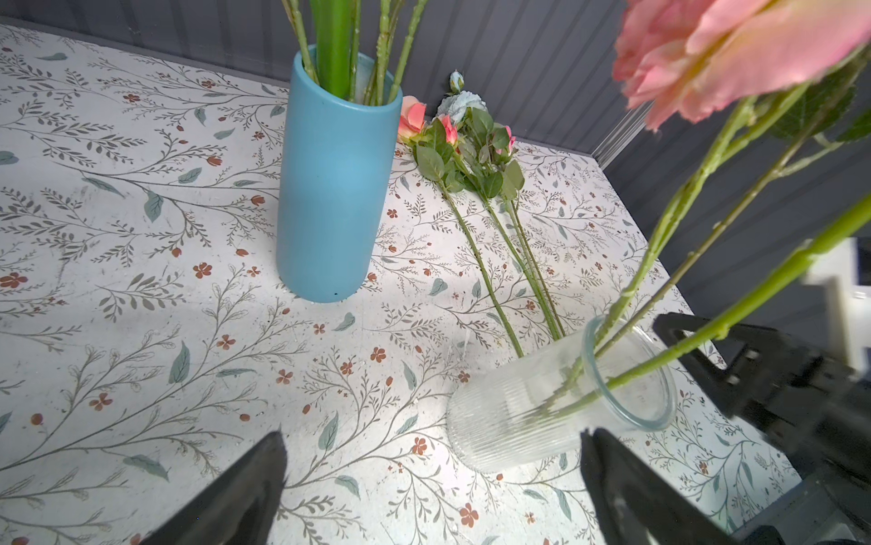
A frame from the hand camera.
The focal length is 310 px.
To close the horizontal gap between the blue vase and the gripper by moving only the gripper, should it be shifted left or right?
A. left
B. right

A

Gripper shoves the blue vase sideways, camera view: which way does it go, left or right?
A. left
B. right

A

